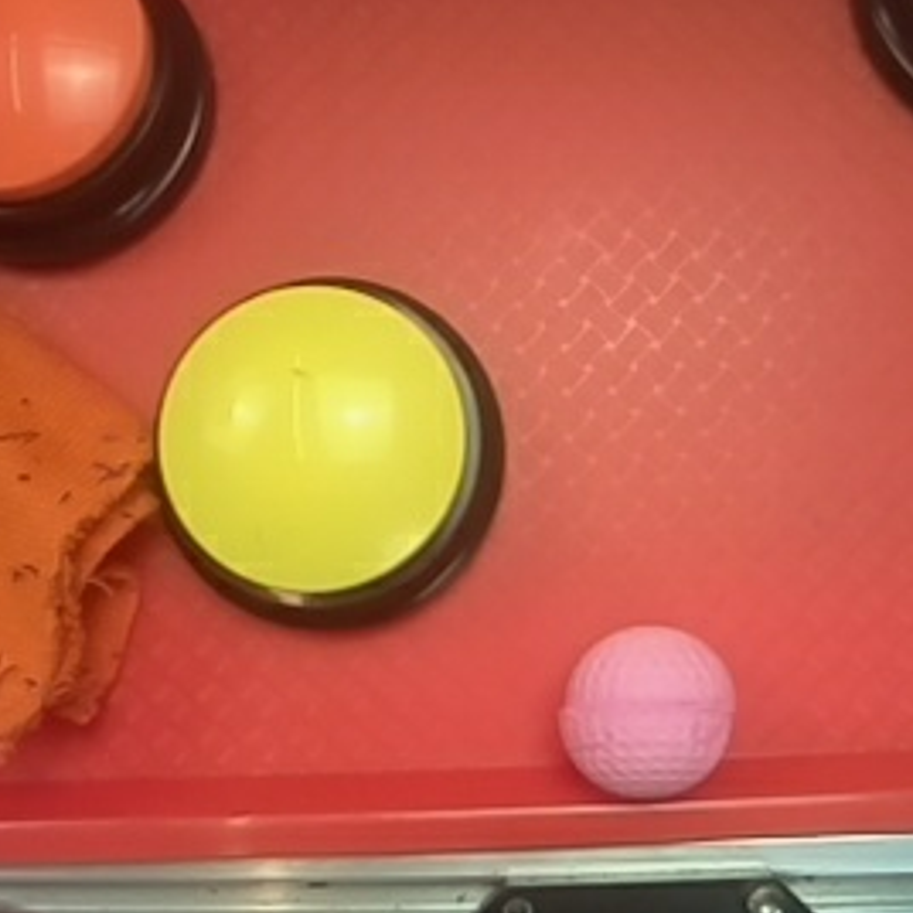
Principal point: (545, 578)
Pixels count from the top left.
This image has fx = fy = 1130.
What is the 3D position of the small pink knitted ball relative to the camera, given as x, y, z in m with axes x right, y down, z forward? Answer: 0.024, 0.031, 0.255
